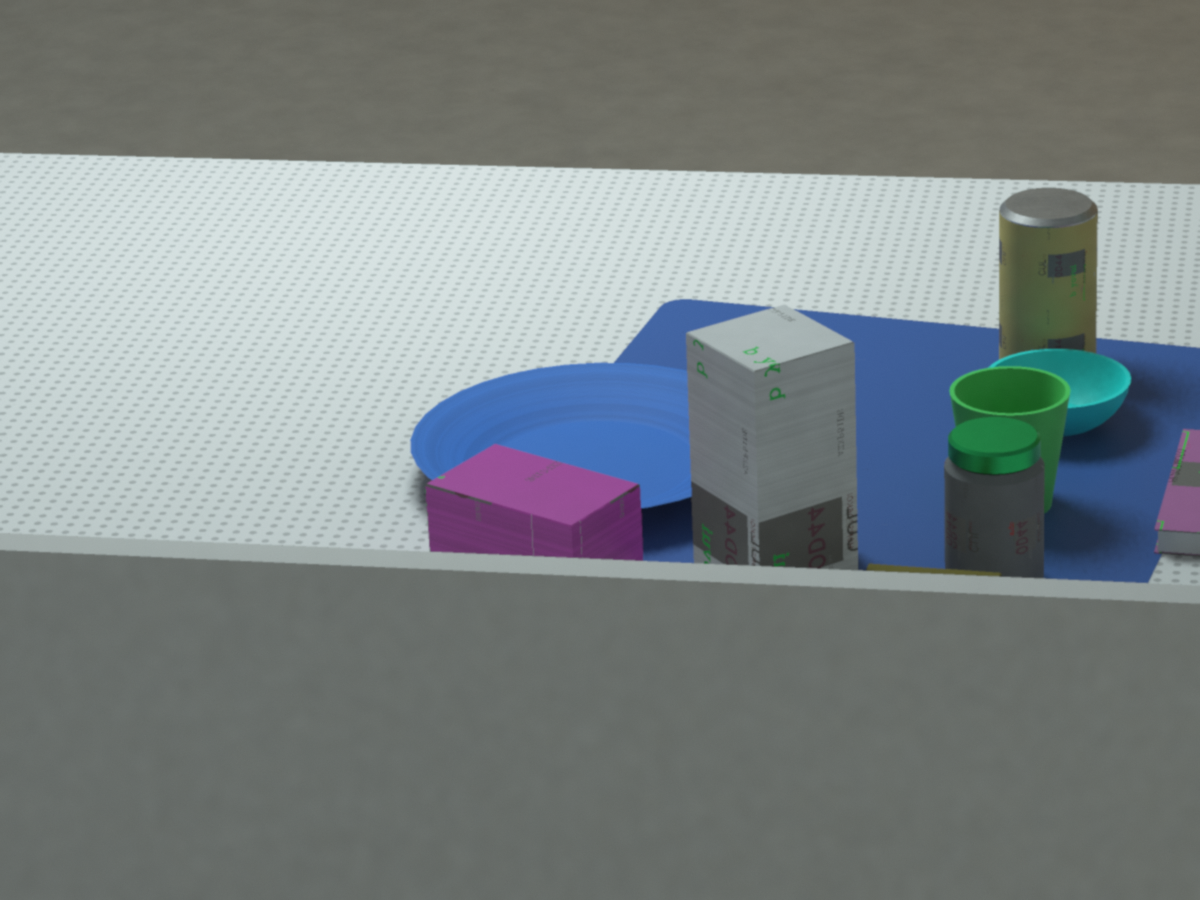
Compute the depth of the jar at (994, 498) in camera coordinates. (in centimetres) Just the number. -> 243
I want to know how far point (577, 30) is from the camera. (in centimetres) Just the number. -> 587
Estimate depth: point (941, 243). (in centimetres) Just the number. -> 299
how far away is the box at (773, 443) from the camera in this shot
(in centimetres) Just the number. -> 236
Along the viewing direction, how far away is the can at (1047, 271)? (in centimetres) Just the number. -> 271
Need to know the nearer one: point (1013, 432) or point (1007, 172). -> point (1013, 432)
What's the z-distance of point (968, 462) from the camera? (in centimetres) Just the number. -> 243
Report the depth value at point (566, 401). (in centimetres) Just the number. -> 273
